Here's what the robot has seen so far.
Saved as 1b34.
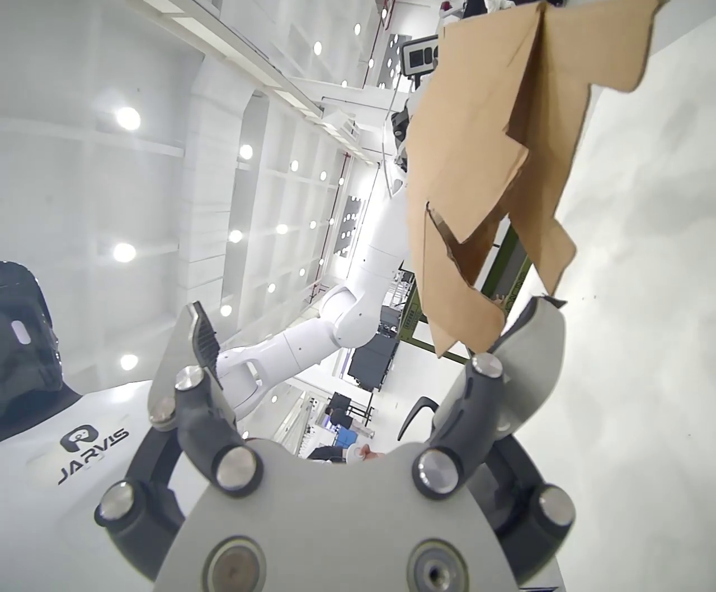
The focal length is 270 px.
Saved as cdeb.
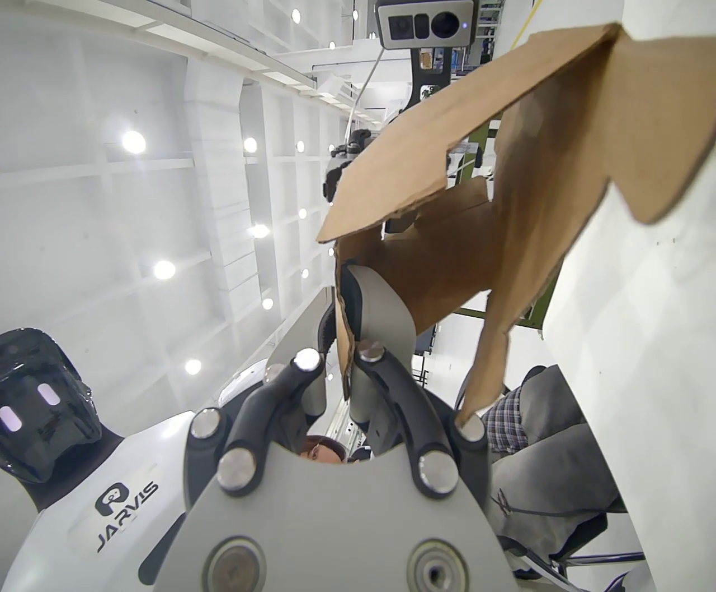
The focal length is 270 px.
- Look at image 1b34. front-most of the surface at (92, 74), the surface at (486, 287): The surface at (486, 287)
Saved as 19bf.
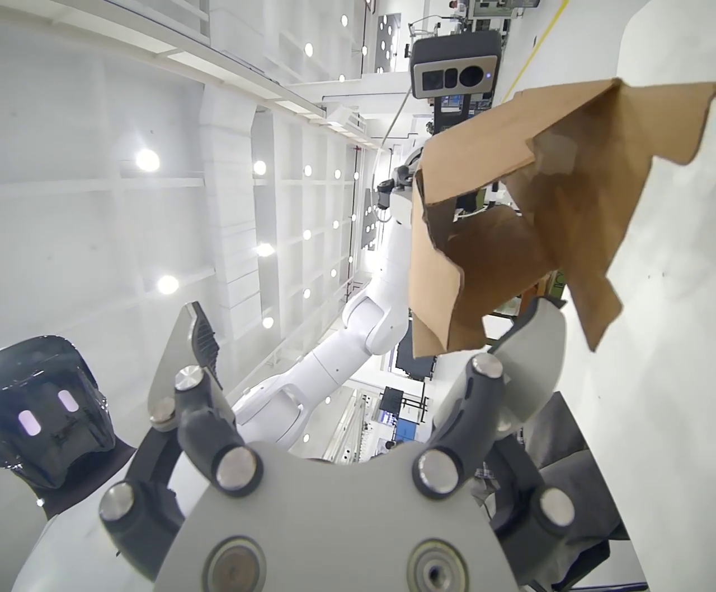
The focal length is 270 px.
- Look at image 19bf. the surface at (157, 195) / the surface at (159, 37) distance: 176.2 centimetres
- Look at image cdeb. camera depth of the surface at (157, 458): 29.8 centimetres
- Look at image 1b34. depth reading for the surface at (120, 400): 32.6 centimetres
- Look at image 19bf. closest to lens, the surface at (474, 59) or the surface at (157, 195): The surface at (474, 59)
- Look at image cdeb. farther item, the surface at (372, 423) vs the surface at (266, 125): The surface at (266, 125)
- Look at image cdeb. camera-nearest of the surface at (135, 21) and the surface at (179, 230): The surface at (135, 21)
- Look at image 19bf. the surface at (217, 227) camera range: 399.7 centimetres
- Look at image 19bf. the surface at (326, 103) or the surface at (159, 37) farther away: The surface at (326, 103)
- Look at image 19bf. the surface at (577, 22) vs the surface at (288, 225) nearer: The surface at (577, 22)
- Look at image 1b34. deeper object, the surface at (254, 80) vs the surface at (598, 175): The surface at (254, 80)
